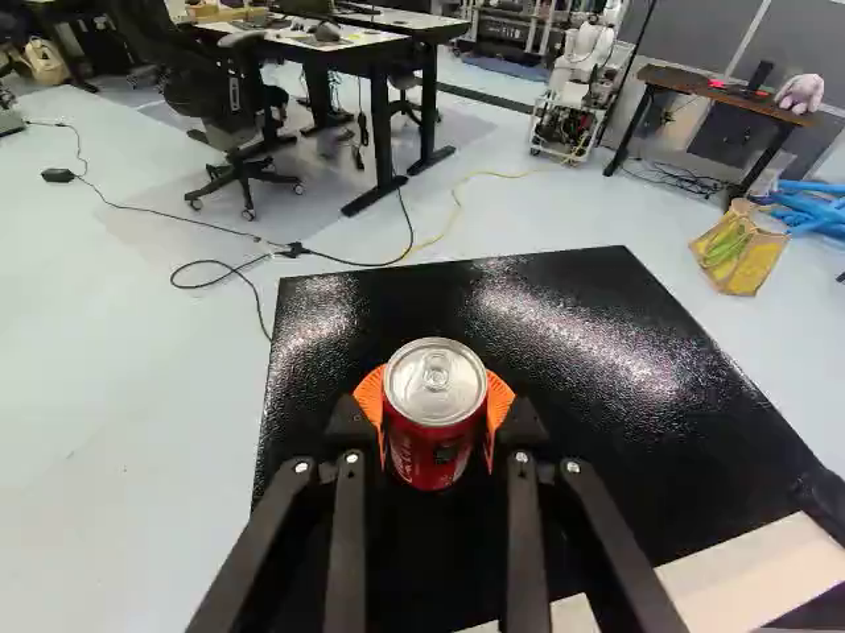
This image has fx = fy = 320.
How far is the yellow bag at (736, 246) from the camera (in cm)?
175.3
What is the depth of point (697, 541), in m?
0.23
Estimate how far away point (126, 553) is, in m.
0.80
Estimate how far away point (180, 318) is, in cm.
130.5
